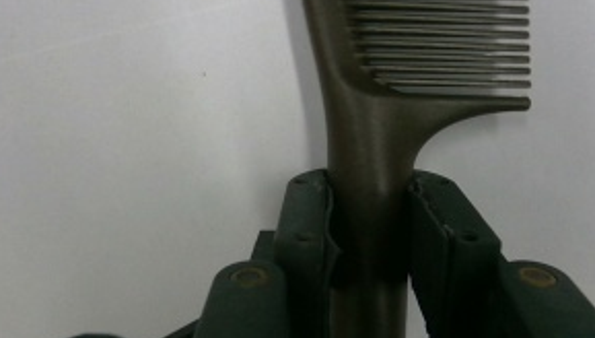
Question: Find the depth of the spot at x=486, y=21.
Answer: 8.4 centimetres.

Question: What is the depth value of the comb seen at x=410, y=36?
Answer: 8.2 centimetres.

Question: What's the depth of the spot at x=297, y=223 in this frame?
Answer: 7.3 centimetres.

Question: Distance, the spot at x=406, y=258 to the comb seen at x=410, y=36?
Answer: 4.2 centimetres.

